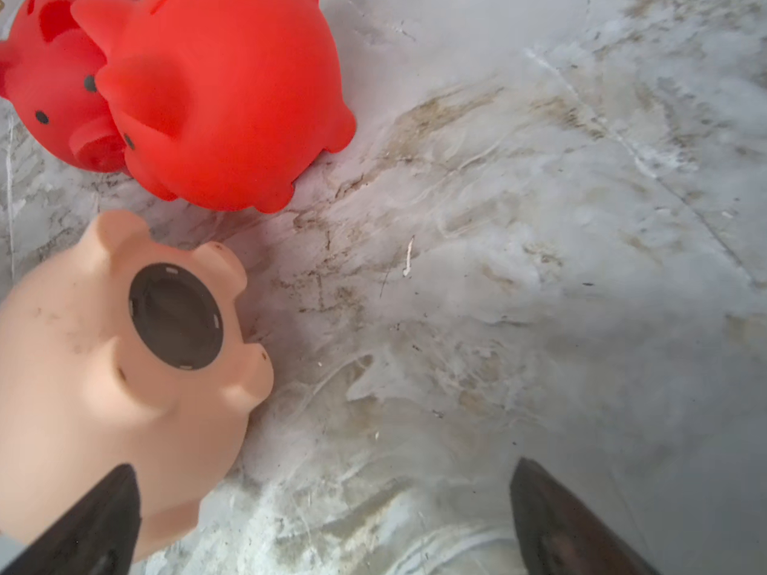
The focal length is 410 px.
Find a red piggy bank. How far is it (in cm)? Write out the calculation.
Location: (219, 82)
Edges: (116, 124), (336, 50)
Size in pixels = sqrt((336 - 116)^2 + (124 - 50)^2) = 232 px
True size ≈ 10.3 cm
Depth = focal length * true size / size in pixels = 410 * 10.3 / 232 = 18.2 cm
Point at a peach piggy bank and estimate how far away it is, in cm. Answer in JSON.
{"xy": [123, 374], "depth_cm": 12.6}
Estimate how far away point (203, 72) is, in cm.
16.3
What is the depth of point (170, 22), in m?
0.164
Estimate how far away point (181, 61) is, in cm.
16.1
